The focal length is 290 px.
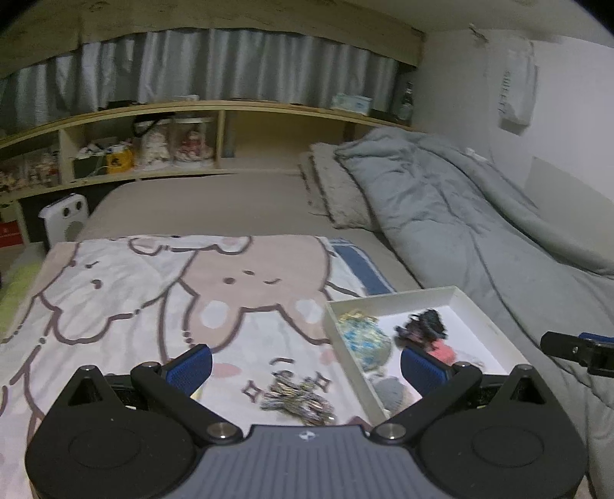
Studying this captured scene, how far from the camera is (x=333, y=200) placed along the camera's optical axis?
2.874 ft

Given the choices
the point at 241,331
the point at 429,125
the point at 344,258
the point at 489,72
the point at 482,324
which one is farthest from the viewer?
the point at 429,125

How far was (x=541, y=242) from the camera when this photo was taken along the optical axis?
61.8 centimetres

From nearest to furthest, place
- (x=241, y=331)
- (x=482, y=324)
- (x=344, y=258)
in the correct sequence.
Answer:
(x=241, y=331) < (x=482, y=324) < (x=344, y=258)

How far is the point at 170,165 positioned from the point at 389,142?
867 millimetres

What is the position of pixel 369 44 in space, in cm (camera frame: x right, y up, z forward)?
(32.0, 122.5, 108.2)

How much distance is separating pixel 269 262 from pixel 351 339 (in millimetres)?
269

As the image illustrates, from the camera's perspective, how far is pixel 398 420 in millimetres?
65

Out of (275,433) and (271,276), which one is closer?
(275,433)

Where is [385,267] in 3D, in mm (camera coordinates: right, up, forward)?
(198, 34, 713)

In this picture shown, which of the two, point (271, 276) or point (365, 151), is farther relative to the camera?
point (365, 151)

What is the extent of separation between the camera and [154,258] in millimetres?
553

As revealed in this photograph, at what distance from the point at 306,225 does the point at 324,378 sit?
0.540 meters

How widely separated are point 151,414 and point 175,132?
1.242 metres

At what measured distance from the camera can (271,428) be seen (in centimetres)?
6.2

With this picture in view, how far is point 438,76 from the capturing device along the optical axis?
1103 mm

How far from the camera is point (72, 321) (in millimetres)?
364

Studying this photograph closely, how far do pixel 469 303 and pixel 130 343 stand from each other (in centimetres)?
62.9

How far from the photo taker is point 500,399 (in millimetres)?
65

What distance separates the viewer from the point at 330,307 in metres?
0.460

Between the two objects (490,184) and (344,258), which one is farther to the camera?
(490,184)

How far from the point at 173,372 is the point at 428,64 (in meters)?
1.759

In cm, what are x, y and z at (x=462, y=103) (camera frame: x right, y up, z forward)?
(73.2, 84.0, 101.7)
